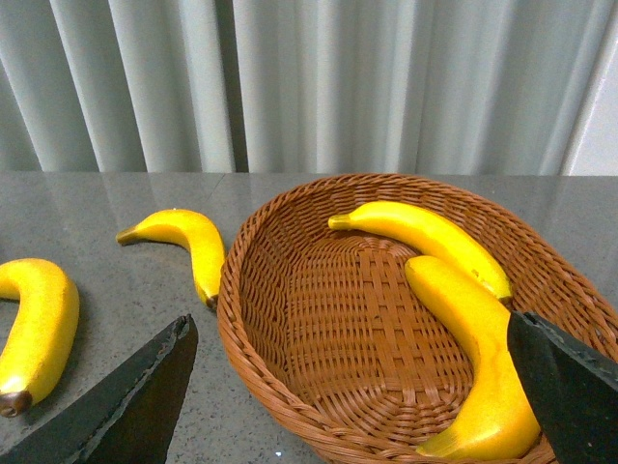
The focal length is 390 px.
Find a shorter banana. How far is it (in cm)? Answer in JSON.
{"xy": [185, 227], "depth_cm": 40.7}
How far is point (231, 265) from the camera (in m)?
0.291
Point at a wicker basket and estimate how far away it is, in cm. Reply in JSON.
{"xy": [329, 337], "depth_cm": 29.6}
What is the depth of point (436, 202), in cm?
41.0
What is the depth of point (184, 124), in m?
0.650
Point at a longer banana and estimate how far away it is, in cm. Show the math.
Location: (410, 224)
Edge pixels: (356, 209), (503, 270)
Apparent size = √((503 − 356)² + (270 − 209)²) = 159 px
Actual size ≈ 15.7 cm
Distance from the camera = focal length × actual size ÷ apparent size = 390 × 15.7 ÷ 159 = 38.5 cm
